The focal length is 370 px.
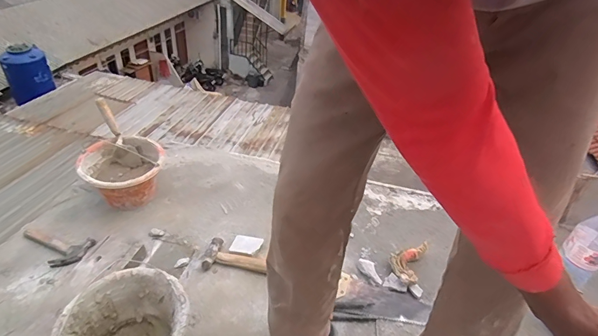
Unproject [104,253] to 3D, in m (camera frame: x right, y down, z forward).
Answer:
(-0.541, 0.238, 1.024)

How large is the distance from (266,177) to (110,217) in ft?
1.791

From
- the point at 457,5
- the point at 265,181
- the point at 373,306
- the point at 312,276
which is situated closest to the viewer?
the point at 457,5

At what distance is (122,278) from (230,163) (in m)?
0.689

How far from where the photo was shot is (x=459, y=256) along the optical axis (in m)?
0.602

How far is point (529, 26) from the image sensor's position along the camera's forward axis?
0.449 meters

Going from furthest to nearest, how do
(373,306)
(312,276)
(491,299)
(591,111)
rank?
1. (373,306)
2. (312,276)
3. (491,299)
4. (591,111)

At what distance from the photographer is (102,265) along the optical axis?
994 mm

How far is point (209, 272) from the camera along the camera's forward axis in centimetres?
106.2

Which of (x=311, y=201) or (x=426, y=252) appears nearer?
(x=311, y=201)

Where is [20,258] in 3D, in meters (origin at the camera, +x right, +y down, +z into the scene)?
(-0.790, 0.258, 1.044)

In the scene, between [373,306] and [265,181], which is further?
[265,181]

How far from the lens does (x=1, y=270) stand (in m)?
1.009

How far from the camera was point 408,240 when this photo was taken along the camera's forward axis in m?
1.224

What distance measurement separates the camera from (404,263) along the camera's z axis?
3.614 feet

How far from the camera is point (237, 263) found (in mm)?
1085

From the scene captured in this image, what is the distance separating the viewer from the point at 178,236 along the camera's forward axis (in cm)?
116.3

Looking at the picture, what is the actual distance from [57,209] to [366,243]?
100.8 centimetres

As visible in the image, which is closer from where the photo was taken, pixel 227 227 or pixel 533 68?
pixel 533 68

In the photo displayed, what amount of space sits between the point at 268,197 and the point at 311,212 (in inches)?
28.45

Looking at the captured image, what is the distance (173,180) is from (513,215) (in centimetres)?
124.5

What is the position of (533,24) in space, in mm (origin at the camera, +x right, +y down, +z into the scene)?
(285, -175, 447)

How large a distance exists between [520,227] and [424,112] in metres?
0.162
